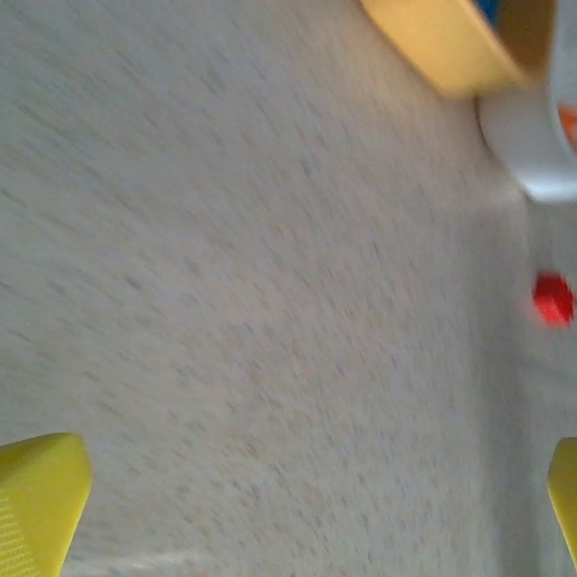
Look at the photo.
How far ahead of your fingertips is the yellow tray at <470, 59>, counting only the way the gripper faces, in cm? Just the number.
26.0
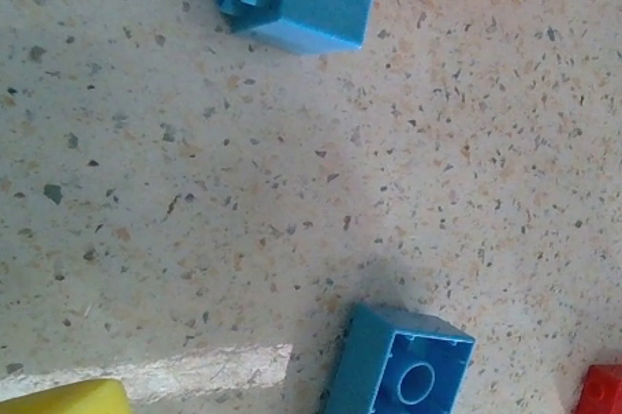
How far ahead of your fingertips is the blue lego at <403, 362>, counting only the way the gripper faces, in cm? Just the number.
4.6
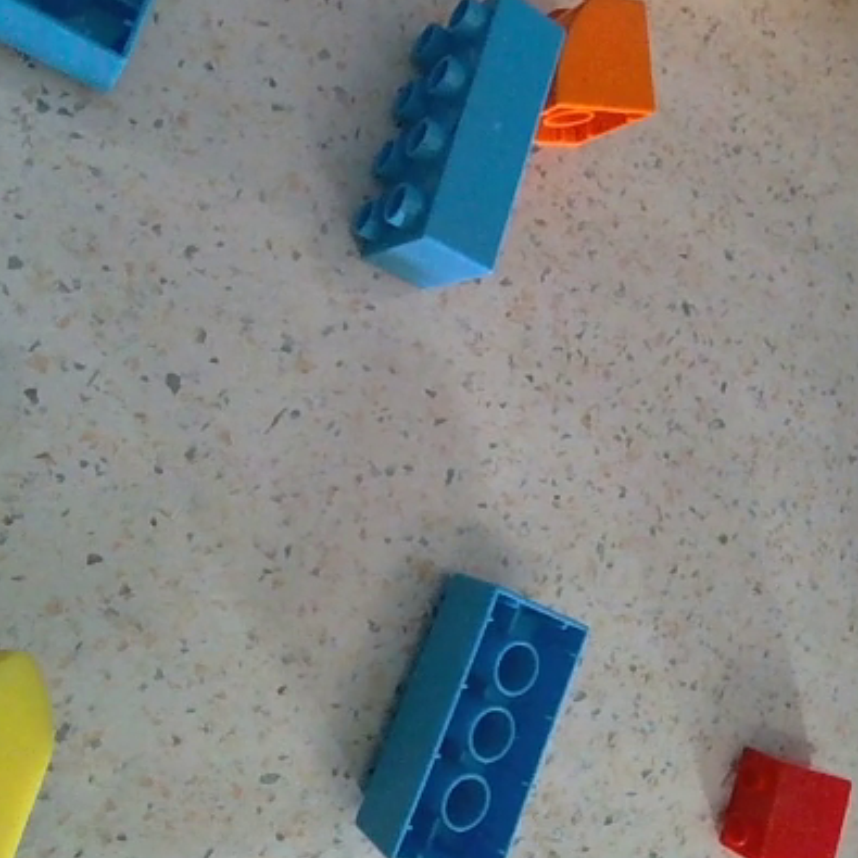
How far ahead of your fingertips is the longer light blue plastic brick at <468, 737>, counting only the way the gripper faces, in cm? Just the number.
6.9
